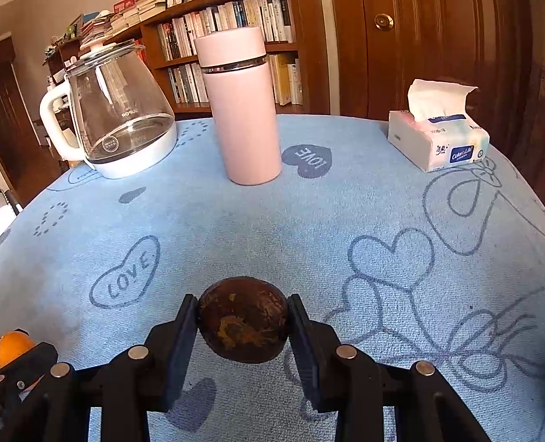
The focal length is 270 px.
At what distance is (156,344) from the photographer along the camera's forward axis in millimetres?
77

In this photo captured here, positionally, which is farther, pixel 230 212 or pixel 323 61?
pixel 323 61

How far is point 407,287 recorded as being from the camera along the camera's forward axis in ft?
0.56

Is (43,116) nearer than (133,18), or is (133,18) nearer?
(43,116)

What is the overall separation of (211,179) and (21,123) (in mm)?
4955

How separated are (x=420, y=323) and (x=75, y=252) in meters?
0.31

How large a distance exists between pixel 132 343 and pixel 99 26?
180.9 cm

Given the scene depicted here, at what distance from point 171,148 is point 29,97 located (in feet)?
15.65

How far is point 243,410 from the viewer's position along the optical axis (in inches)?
4.82

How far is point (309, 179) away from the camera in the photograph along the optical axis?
0.917 feet

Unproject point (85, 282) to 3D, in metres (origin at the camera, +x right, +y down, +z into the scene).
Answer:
(-0.167, 0.055, 0.195)

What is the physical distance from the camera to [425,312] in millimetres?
155

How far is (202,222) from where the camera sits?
24.4 centimetres

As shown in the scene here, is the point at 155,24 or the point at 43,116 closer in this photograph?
the point at 43,116

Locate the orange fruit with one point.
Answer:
(13, 348)

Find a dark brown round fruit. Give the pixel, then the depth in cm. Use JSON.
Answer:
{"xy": [243, 320], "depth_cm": 10.1}

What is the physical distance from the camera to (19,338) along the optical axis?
101 millimetres

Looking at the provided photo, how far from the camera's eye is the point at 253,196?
26.7 centimetres

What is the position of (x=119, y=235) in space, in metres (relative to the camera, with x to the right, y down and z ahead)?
(-0.152, 0.013, 0.238)
